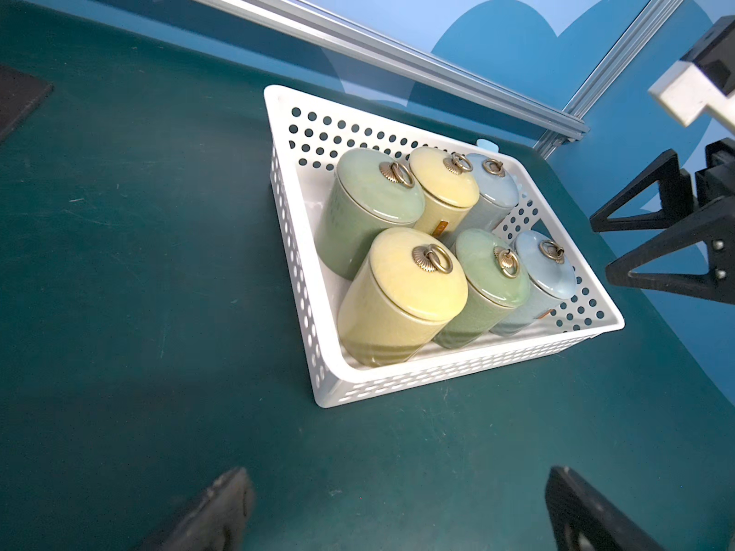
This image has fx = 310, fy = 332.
Question: If the grey-blue tea canister at 545,262 slid steadily rightward across the picture while the yellow-green canister at 407,291 stayed put, would their side-to-side gap shrink at first?
Answer: no

Question: In standard image pixel coordinates, would the check x(the yellow-green canister at 407,291) < x(the grey-blue tea canister at 545,262) pass?
Answer: yes

